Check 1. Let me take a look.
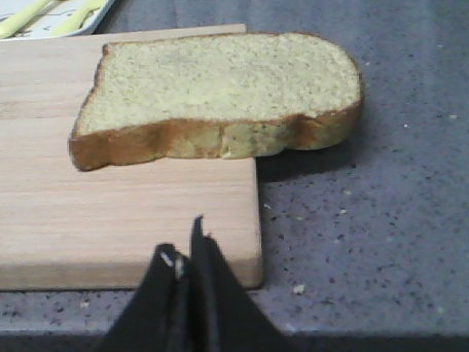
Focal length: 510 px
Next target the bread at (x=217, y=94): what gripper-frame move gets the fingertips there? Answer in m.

right: 0.016, up: 0.004, forward: 0.148

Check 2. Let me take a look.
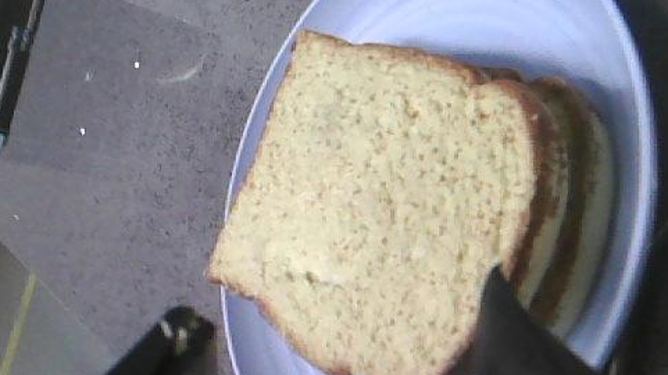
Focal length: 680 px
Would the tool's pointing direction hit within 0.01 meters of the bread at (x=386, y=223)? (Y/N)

N

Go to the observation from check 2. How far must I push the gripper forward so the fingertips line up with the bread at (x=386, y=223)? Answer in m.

0.104

